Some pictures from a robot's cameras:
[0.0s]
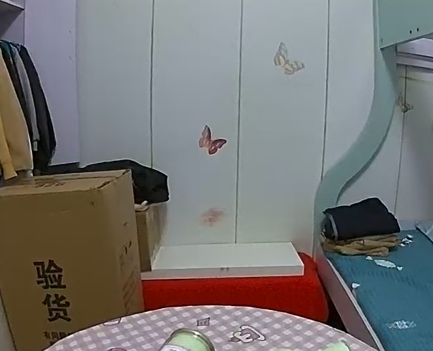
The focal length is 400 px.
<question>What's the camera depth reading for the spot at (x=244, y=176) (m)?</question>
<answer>I'd say 1.94 meters.</answer>
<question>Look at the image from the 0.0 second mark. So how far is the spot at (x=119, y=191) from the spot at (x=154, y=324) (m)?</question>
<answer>About 0.76 meters, straight-line.</answer>
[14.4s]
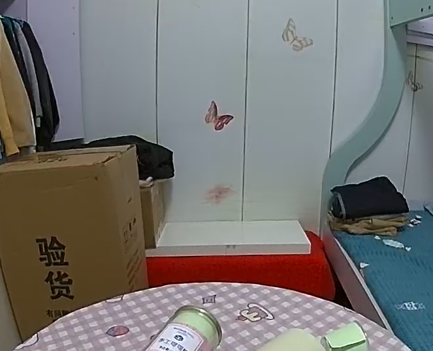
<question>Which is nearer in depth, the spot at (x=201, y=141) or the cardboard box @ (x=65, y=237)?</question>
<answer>The cardboard box @ (x=65, y=237) is in front.</answer>
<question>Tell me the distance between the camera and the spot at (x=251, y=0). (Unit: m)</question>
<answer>1.75 meters.</answer>
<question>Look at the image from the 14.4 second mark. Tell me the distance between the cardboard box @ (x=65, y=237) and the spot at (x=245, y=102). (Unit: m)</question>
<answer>Around 1.04 meters.</answer>
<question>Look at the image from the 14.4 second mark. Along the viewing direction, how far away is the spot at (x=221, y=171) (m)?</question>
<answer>I'd say 1.93 meters.</answer>
